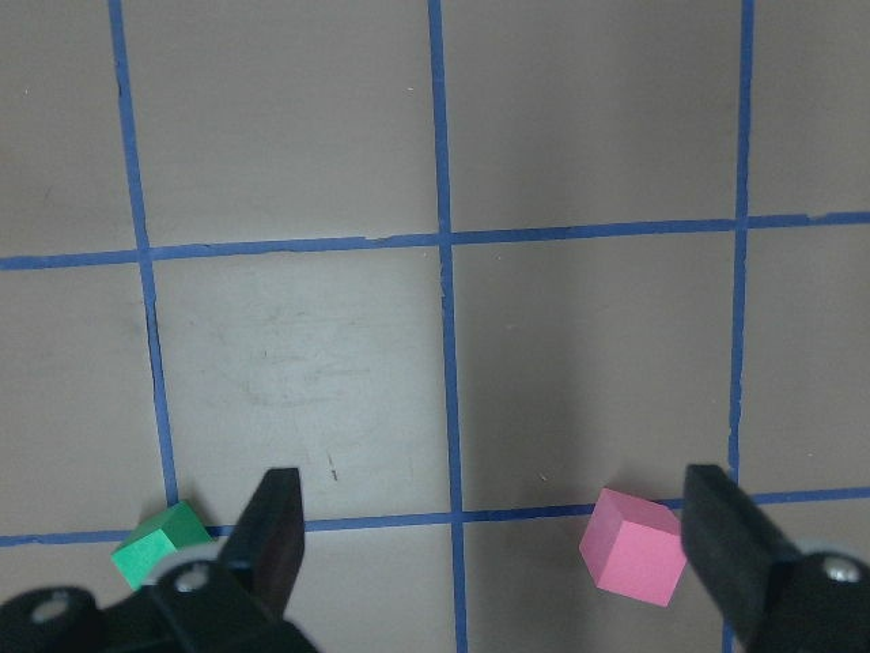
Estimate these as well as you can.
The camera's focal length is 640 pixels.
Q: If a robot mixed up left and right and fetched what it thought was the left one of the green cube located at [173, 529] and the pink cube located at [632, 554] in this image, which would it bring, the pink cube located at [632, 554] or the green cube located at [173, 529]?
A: the pink cube
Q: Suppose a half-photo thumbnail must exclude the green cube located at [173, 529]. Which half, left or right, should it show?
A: right
